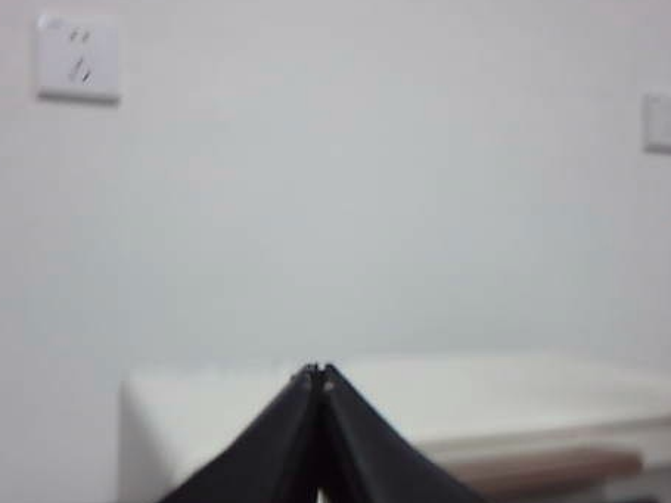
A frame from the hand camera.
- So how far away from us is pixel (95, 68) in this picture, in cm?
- Maybe 71.4 cm.
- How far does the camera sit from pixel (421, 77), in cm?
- Looks like 86.8 cm.
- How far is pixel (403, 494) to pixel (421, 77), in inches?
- Looks like 32.8 in.
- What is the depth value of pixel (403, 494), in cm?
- 8.2 cm.
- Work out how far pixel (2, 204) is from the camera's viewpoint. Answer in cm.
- I'd estimate 67.8 cm.
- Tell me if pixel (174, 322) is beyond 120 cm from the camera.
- No
